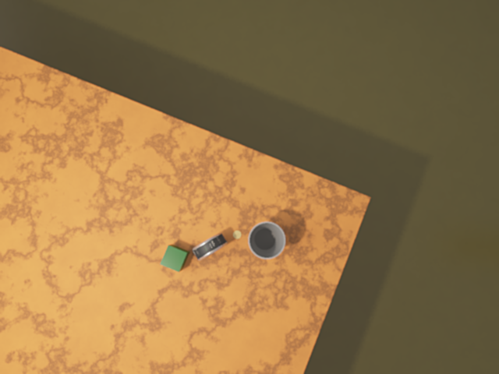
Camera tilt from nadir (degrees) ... 6°
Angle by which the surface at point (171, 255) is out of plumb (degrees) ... 90°
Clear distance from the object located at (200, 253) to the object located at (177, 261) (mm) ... 14 millimeters
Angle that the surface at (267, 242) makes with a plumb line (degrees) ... 89°
